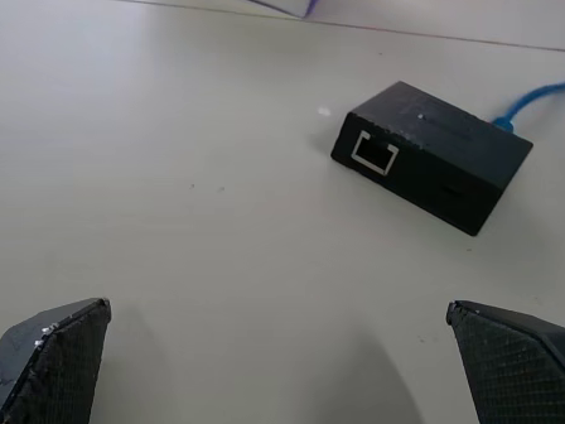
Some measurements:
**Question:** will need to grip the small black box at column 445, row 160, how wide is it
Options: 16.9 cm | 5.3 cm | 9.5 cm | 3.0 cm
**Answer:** 5.3 cm

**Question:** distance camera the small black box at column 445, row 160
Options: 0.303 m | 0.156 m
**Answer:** 0.156 m

